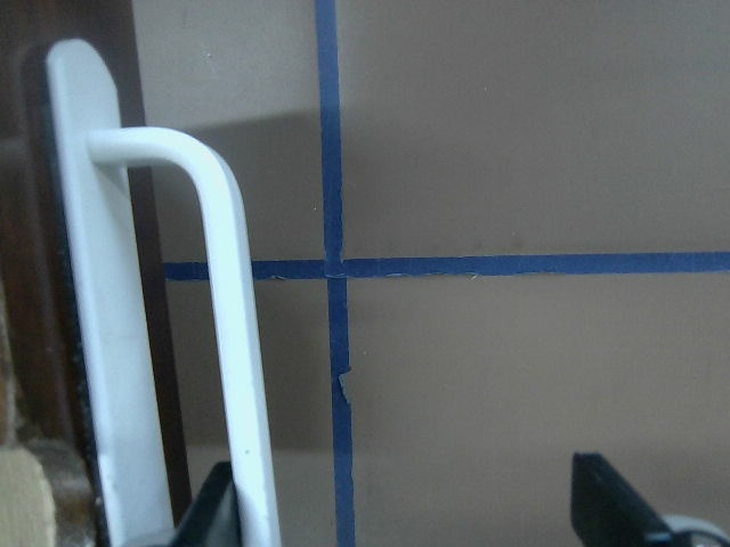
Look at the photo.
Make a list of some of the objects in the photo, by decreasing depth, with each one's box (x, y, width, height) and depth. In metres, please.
blue tape: [164, 260, 160, 21], 0.272 m
blue tape: [327, 278, 29, 269], 0.271 m
blue tape: [316, 0, 27, 276], 0.264 m
blue tape: [344, 252, 386, 26], 0.258 m
white door handle: [47, 40, 234, 507], 0.143 m
dark brown wooden door: [0, 0, 190, 522], 0.139 m

